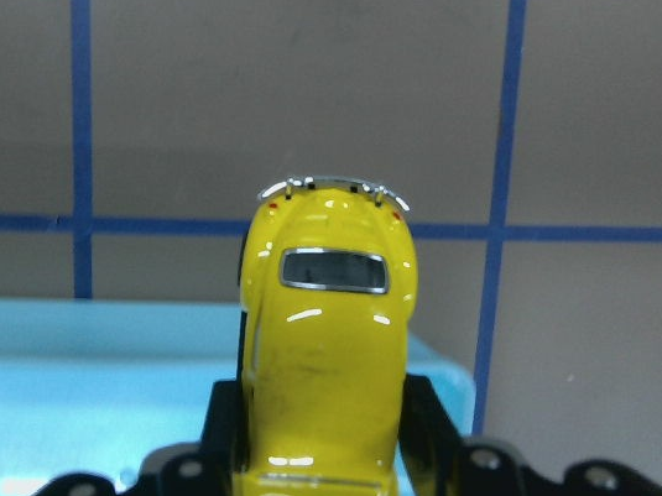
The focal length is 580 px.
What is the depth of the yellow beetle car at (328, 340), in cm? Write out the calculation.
Actual size ≈ 4.2 cm
Endpoints: (244, 337), (406, 343)
Size in pixels = sqrt((406 - 244)^2 + (343 - 337)^2) = 162 px
Depth = focal length * actual size / size in pixels = 580 * 4.2 / 162 = 15.0 cm
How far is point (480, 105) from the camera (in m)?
0.332
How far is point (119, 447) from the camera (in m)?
0.343
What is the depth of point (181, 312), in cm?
31.8
